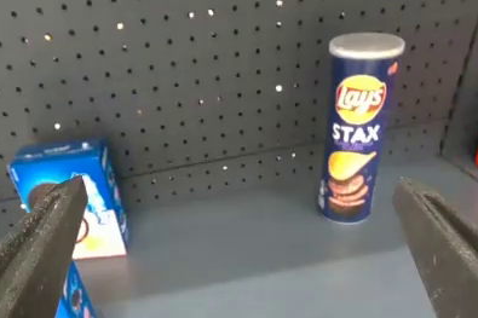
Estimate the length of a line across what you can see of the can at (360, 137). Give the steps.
Real span ≈ 20.8 cm
Opposite edges: (354, 222), (368, 33)
Span in the image = sqrt((368 - 354)^2 + (222 - 33)^2) = 190 px
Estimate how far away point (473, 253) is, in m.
0.085
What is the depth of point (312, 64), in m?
0.474
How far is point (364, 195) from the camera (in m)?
0.461
